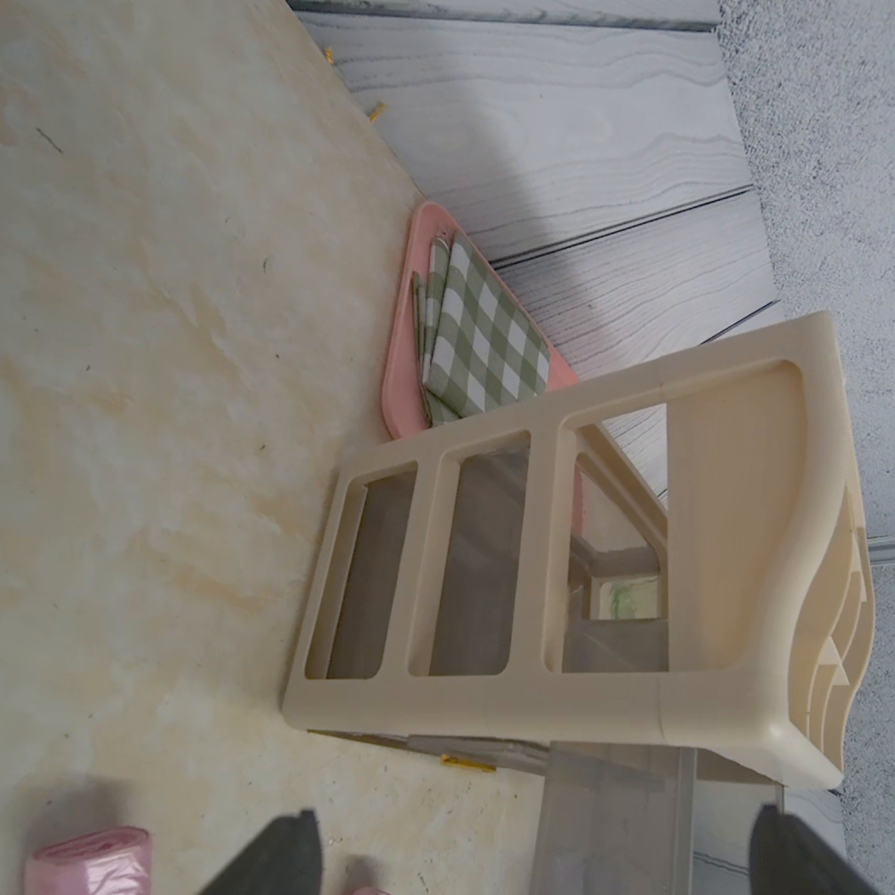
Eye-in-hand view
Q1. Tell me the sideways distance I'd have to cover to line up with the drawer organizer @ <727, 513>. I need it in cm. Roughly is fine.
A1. 8 cm right.

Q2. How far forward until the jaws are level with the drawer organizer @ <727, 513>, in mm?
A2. 133 mm.

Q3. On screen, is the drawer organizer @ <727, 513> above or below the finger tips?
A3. Above.

